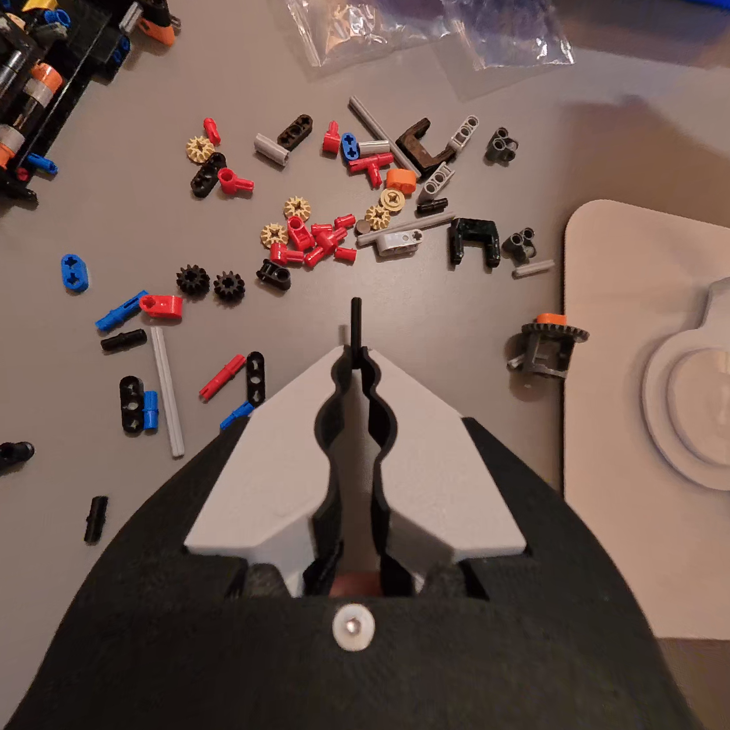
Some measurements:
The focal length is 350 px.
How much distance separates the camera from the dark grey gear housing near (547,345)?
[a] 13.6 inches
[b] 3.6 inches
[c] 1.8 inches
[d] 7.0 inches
[d] 7.0 inches
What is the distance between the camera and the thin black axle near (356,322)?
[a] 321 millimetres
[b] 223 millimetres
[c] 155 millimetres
[c] 155 millimetres
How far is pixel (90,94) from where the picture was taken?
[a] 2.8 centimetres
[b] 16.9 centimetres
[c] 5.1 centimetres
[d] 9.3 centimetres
[b] 16.9 centimetres
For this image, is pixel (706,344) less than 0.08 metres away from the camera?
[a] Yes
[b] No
[b] No
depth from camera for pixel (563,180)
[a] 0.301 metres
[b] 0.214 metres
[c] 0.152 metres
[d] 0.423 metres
[b] 0.214 metres
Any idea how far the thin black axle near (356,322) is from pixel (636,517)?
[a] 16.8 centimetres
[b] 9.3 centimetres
[a] 16.8 centimetres
